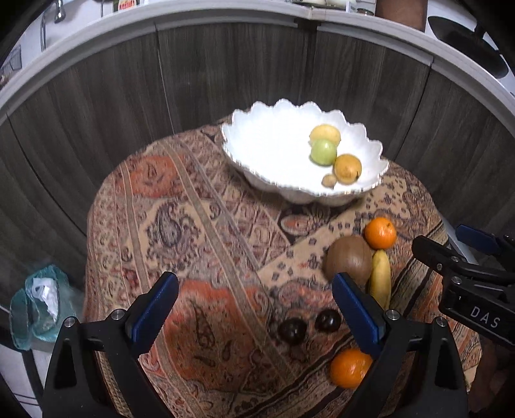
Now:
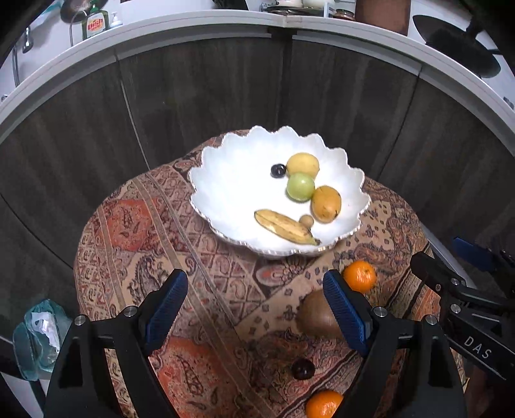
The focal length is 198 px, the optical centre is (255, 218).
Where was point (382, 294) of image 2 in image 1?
[402, 256]
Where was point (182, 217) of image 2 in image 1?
[208, 170]
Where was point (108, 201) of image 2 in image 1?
[132, 157]
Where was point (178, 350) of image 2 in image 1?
[192, 294]
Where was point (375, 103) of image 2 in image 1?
[391, 90]
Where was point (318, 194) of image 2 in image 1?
[340, 159]
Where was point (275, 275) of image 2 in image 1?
[300, 224]
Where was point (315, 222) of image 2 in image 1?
[338, 183]
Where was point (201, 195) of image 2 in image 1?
[232, 146]
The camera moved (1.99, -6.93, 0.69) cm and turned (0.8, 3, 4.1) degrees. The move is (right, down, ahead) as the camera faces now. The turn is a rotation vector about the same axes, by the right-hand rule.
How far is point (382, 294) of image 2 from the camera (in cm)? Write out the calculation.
Match in image 1: (402, 256)
Lens distortion: too large to triangulate
Depth by eye ≈ 23.6 cm
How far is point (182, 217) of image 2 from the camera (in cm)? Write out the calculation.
Match in image 1: (208, 170)
Lens distortion: small
With the camera's turn undone = (208, 170) rotated by (-0.8, -3, -4.1) degrees = (194, 176)
Shift in y = 176 - 217 = -41 px
Pixels from centre = 176 - 218 = -42 px
Depth = (focal length · move down - pixels from centre · move ahead) / shift = (198 · (-6.93) - (-42) · 0.69) / (-41) = (-1372.14 - (-28.98)) / (-41) = -1343.16 / (-41) = 32.8 cm
